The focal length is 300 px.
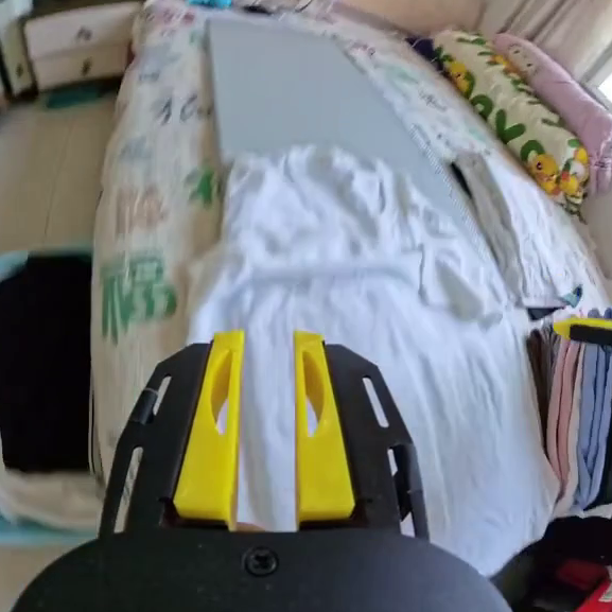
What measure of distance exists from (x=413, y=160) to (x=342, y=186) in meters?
0.21

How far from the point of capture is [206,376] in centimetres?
9.1

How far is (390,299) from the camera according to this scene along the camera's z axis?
0.32 metres

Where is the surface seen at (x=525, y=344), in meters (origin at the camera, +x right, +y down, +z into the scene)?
(0.339, 0.051, 0.389)

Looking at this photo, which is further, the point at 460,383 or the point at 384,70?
the point at 384,70

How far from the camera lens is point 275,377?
25.1 cm

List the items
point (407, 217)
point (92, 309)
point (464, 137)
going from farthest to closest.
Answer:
1. point (464, 137)
2. point (407, 217)
3. point (92, 309)

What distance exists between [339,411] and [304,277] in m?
0.22

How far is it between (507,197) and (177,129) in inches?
22.49

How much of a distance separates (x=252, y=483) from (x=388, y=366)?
0.547 ft

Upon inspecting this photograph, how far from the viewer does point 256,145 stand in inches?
14.34

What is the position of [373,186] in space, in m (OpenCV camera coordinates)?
(0.097, -0.167, 0.396)

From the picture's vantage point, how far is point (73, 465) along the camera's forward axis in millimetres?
300

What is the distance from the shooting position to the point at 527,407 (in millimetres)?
340

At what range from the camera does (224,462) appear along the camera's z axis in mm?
66

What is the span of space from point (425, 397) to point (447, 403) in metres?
0.03

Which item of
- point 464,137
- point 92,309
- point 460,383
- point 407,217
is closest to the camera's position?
point 92,309

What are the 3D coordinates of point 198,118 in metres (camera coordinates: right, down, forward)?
(-0.149, -0.281, 0.373)

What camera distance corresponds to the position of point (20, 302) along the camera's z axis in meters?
0.31

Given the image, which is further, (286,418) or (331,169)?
(331,169)

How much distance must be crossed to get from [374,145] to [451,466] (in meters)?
0.47

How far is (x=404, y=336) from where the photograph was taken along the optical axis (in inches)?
11.97

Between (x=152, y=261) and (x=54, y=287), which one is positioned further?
(x=54, y=287)
